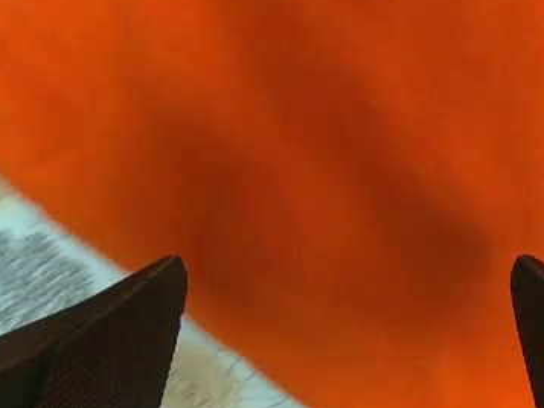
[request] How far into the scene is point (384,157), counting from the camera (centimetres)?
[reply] 16 centimetres
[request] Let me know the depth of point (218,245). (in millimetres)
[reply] 185 millimetres
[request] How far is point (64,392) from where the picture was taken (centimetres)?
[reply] 9 centimetres
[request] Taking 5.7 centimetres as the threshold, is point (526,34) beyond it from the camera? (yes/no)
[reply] Yes
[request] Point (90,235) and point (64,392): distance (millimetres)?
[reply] 100 millimetres
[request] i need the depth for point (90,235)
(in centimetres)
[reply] 19 centimetres
